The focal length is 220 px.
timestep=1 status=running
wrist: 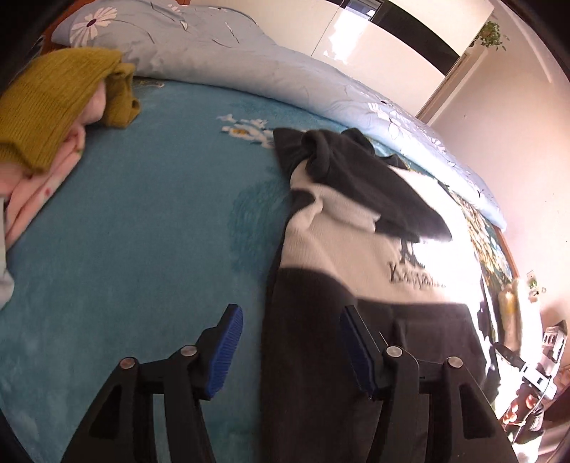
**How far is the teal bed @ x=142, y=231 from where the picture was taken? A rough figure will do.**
Estimated at 16 cm.

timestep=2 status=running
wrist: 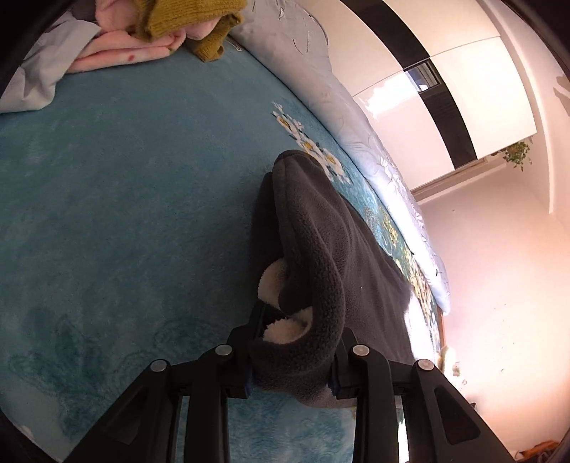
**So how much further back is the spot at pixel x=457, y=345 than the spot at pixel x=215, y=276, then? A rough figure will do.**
The spot at pixel x=457, y=345 sits 136 cm further back.

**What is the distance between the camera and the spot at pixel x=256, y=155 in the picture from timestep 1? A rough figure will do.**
Its depth is about 27 cm.

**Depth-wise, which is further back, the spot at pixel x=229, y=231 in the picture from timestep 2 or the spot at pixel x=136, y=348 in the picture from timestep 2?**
The spot at pixel x=229, y=231 in the picture from timestep 2 is deeper.

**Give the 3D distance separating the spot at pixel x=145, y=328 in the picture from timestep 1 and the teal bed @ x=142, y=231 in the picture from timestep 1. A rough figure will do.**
roughly 8 cm

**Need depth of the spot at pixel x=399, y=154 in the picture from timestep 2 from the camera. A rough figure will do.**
Approximately 162 cm.

